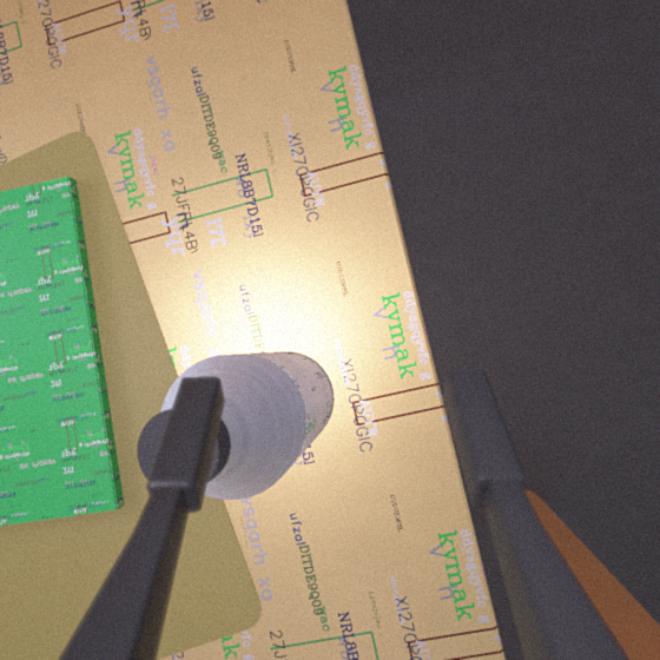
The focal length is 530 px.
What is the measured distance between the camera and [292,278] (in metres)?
0.368

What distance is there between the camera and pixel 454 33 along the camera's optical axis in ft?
4.087

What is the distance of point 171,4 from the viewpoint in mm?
386

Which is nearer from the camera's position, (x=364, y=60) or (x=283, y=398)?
(x=283, y=398)

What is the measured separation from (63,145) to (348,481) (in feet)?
1.059

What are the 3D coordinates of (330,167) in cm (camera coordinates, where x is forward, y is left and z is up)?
(36.7, 0.0, 11.3)

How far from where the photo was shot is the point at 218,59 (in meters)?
0.380

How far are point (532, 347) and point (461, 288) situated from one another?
20.9 cm

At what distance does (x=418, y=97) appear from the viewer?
1.252 metres

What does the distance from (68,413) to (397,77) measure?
1.160 metres

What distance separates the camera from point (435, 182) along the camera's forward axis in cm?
124.1

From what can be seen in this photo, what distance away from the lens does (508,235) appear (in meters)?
1.217

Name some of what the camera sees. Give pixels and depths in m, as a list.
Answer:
- bottle (253, 418): 0.213 m

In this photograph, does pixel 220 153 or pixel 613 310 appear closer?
pixel 220 153

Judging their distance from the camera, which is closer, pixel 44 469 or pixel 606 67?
pixel 44 469

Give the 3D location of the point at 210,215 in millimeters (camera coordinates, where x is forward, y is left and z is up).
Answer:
(377, 86, 82)

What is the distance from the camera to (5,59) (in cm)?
40.2

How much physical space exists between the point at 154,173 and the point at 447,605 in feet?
1.189
